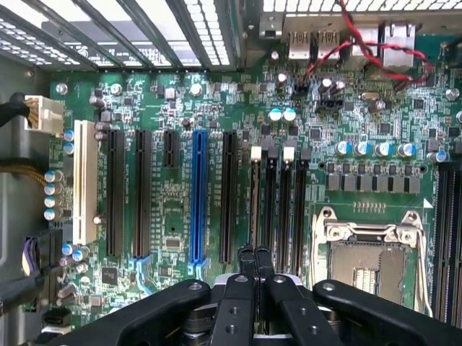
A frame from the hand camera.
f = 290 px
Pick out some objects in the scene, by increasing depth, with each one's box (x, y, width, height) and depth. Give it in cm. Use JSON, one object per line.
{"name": "white power connector", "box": [25, 95, 39, 41], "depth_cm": 19.0}
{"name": "green motherboard", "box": [51, 37, 411, 290], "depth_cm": 19.1}

